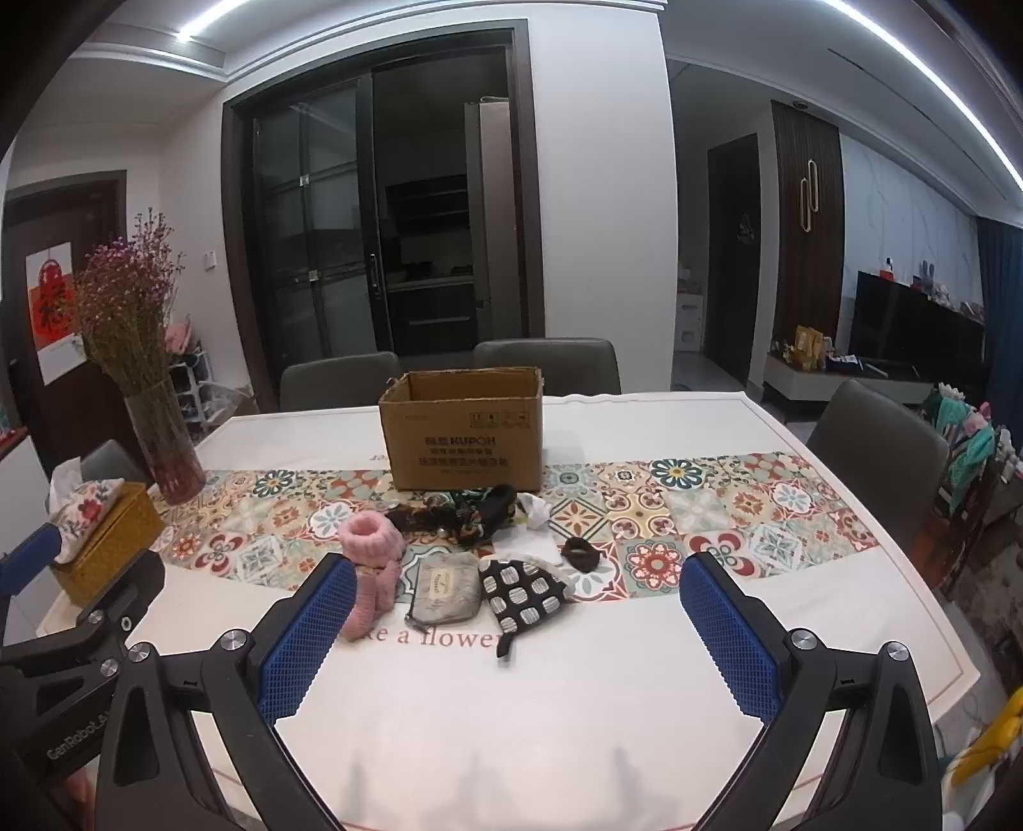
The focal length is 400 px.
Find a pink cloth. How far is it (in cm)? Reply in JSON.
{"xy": [367, 597], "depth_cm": 37.6}
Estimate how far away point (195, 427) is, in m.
1.629
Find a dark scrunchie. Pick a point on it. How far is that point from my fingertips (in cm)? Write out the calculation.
Where the fingertips would meet: pixel (521, 549), depth ≈ 12.9 cm
Dark scrunchie: pixel (578, 553), depth ≈ 45.5 cm
Forward = object depth − fingertip depth = 45.5 − 12.9 = 32.6 cm
Right of the fingertips ≈ 7.2 cm
Down from the fingertips ≈ 9.9 cm
Distance = √(forward² + right² + down²) = √(32.6² + 7.2² + 9.9²) = 34.8 cm
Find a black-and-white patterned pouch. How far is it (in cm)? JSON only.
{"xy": [522, 592], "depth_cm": 38.7}
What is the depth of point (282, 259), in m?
1.573
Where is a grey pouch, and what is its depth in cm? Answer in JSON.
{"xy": [445, 589], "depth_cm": 41.8}
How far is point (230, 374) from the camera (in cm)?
172.8
